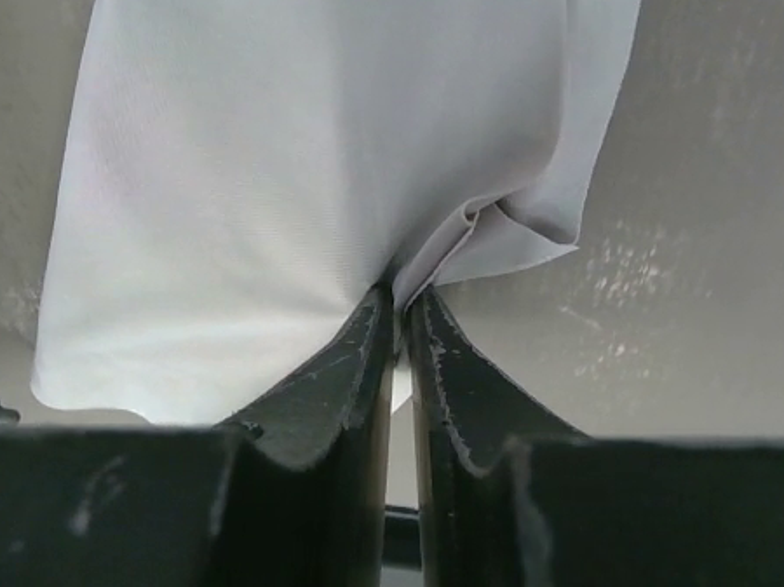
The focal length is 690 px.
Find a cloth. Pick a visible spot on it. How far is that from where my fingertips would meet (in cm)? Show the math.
Where the fingertips would meet: at (402, 299), depth ≈ 14.9 cm
Cloth: at (363, 21), depth ≈ 10.8 cm
Ahead = object depth - fingertip depth = 10.8 - 14.9 = -4.1 cm
Right of the fingertips ≈ -0.5 cm
Down from the fingertips ≈ -4.9 cm
Total distance = sqrt(ahead^2 + right^2 + down^2) = sqrt((-4.1)^2 + (-0.5)^2 + (-4.9)^2) = 6.4 cm
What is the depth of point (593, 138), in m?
0.12
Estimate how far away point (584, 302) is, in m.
0.14
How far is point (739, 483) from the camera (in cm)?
3.2
